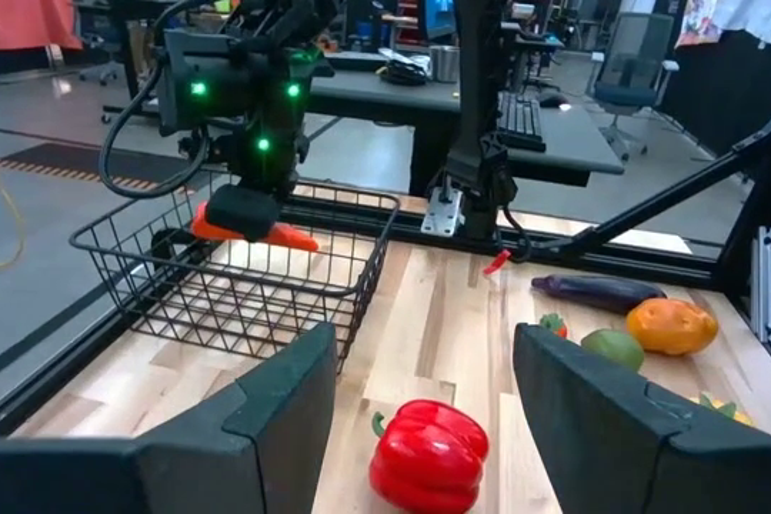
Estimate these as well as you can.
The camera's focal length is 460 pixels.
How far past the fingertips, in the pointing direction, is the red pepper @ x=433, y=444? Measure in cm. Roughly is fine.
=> I'd say 17 centimetres.
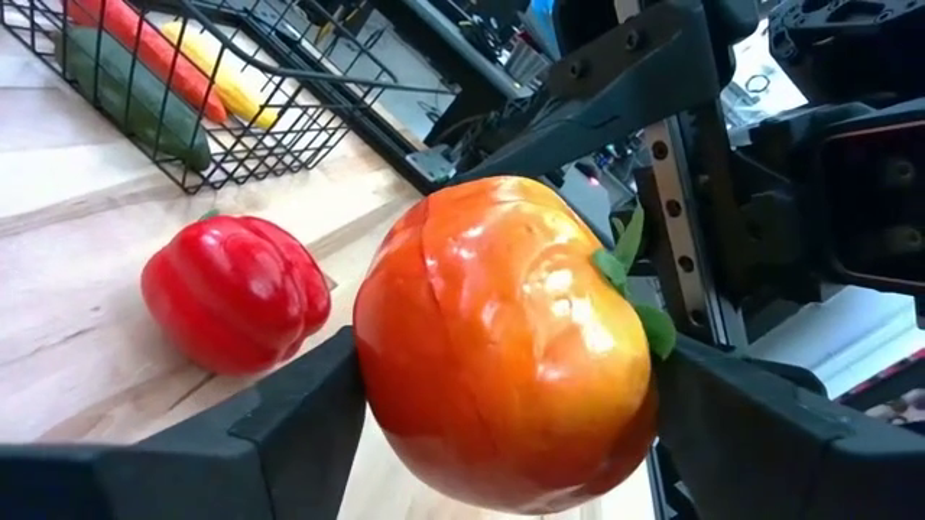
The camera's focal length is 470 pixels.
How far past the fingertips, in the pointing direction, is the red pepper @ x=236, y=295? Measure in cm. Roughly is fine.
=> I'd say 11 centimetres.
